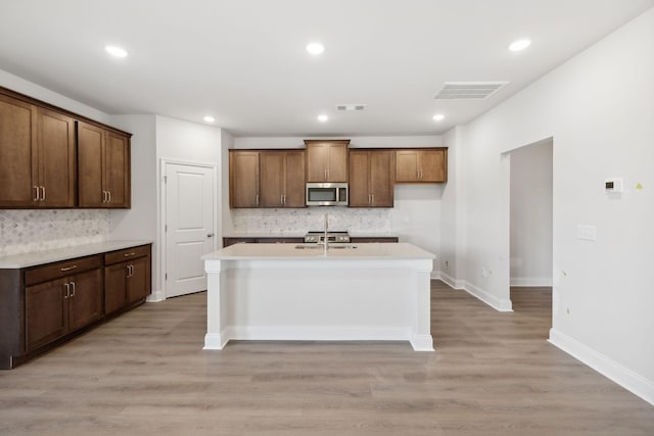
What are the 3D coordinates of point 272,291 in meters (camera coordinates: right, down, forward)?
(-0.55, 0.74, 3.29)

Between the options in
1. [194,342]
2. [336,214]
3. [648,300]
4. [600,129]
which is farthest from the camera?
[336,214]

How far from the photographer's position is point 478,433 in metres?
1.93

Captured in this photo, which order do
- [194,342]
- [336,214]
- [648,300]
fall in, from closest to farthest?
[648,300] < [194,342] < [336,214]

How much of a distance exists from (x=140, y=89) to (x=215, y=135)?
1.66 metres

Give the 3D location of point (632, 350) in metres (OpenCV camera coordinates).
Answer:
(2.19, 0.96, 2.36)

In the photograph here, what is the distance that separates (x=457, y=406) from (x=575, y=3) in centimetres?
279

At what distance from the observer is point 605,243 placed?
2600 mm

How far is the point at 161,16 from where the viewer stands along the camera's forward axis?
2.32 metres

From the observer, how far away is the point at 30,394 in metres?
2.34

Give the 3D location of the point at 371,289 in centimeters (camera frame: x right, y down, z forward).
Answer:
(44, 71, 325)

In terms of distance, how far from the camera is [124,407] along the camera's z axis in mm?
2188

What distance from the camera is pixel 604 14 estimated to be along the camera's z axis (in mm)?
2297

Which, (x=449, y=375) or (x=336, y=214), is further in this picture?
(x=336, y=214)

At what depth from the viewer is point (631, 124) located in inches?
94.0

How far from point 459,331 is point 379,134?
11.8 feet

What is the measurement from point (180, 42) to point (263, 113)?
77.4 inches

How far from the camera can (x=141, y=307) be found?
4371 millimetres

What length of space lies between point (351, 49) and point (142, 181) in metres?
3.48

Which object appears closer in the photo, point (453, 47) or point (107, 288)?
point (453, 47)

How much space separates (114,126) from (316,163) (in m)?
3.01

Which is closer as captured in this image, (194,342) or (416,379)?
(416,379)

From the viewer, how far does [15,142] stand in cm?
298
